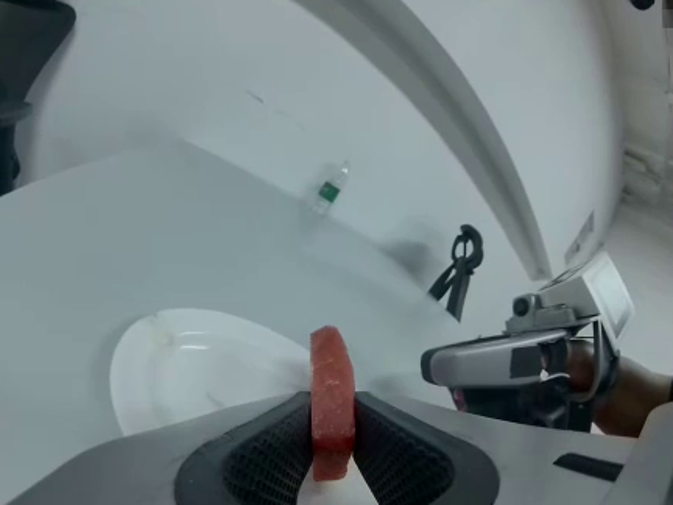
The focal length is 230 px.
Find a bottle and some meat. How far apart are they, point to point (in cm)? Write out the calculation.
Bottle: pixel (329, 190), depth ≈ 81.8 cm
Meat: pixel (332, 381), depth ≈ 10.2 cm
Gap in the image plane ≈ 37.0 cm
Depth gap = 81.8 - 10.2 = 71.6 cm
Straight-line distance = sqrt(gap in the image plane^2 + depth gap^2) = sqrt(37.0^2 + 71.6^2) = 80.6 cm
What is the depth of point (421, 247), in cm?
117.0
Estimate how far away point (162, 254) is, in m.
0.181
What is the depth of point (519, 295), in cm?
186.9
